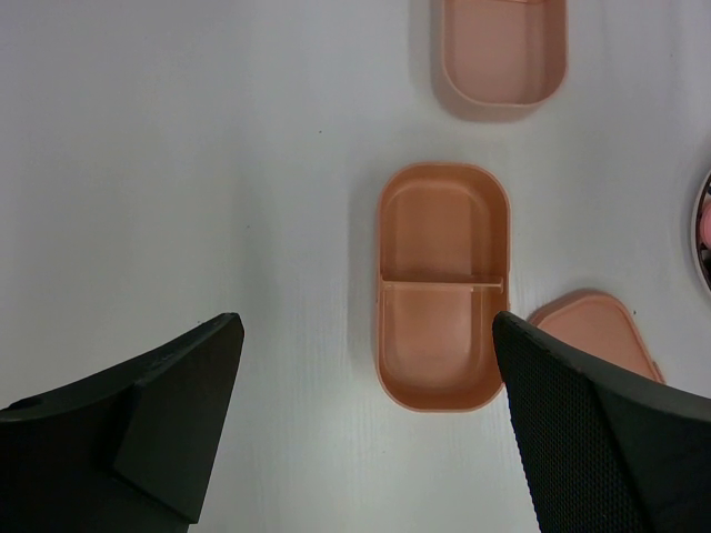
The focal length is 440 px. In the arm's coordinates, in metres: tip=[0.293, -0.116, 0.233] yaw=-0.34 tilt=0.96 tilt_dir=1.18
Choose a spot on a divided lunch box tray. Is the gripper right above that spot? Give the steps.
Divided lunch box tray: pixel (442, 224)
Going straight down, the gripper lands at: (349, 312)
Gap right in the image ≈ 0.079 m
Gap up in the image ≈ 0.074 m
Image right, in the arm's axes = (cos(yaw), sin(yaw)) = (cos(-0.34), sin(-0.34)) = (0.943, -0.333)
Image up, in the arm's axes = (-sin(yaw), cos(yaw)) = (0.333, 0.943)
Move = gap right * image right + gap up * image up = 0.079 * (0.943, -0.333) + 0.074 * (0.333, 0.943) = (0.099, 0.043) m
New position = tip + move = (0.293, -0.116) + (0.099, 0.043) = (0.392, -0.073) m
Distance to move = sqrt(0.099^2 + 0.043^2) = 0.108 m
Lined up (within 0.02 m)? 0.108 >= 0.02, so no
